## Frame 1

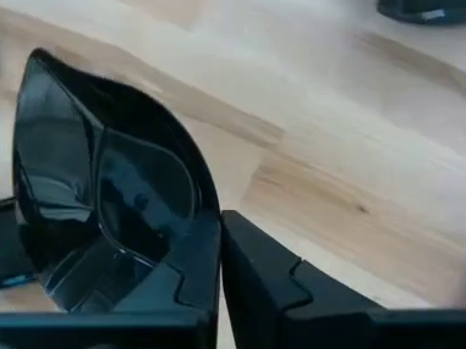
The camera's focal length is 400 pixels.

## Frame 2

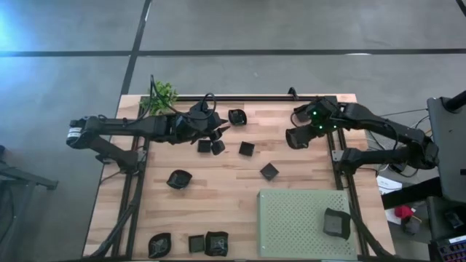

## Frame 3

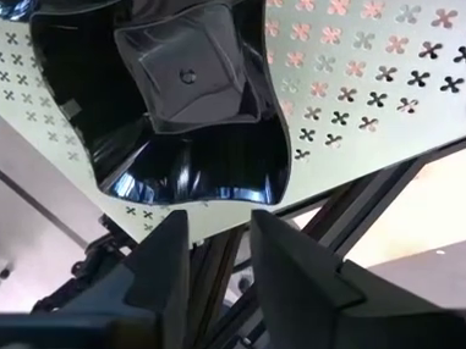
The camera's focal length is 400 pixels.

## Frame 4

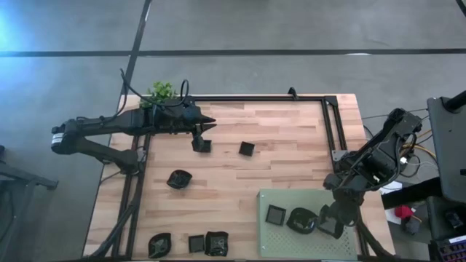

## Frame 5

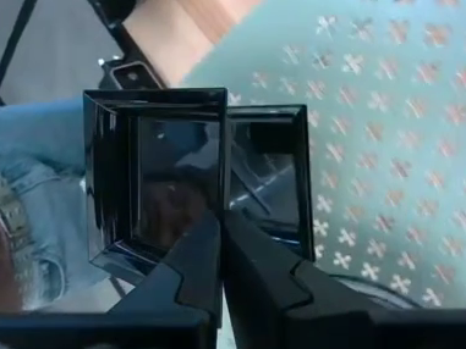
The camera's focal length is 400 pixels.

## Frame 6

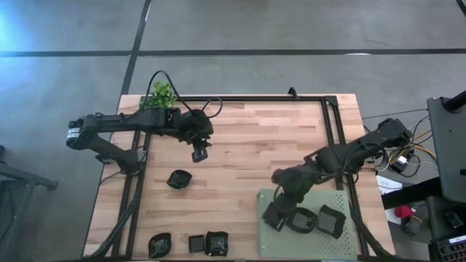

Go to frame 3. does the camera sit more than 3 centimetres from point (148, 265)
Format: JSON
{"value": true}
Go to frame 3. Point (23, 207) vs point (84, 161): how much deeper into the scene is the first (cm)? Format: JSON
{"value_cm": 181.9}
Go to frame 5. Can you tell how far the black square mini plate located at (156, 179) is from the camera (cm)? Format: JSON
{"value_cm": 14.2}
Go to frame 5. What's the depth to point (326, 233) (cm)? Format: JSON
{"value_cm": 17.0}
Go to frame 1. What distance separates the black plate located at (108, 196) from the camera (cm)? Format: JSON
{"value_cm": 13.0}
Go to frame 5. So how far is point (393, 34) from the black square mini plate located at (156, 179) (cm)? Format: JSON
{"value_cm": 9.2}
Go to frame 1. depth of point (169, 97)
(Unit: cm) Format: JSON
{"value_cm": 26.1}
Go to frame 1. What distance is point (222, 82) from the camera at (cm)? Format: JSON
{"value_cm": 25.6}
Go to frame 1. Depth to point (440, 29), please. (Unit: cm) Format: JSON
{"value_cm": 24.0}
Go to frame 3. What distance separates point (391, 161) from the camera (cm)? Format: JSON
{"value_cm": 17.9}
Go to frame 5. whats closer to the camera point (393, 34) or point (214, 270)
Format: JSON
{"value": "point (214, 270)"}
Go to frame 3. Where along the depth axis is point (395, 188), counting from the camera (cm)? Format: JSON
{"value_cm": 23.9}
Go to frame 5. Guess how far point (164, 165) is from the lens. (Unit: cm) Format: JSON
{"value_cm": 13.9}
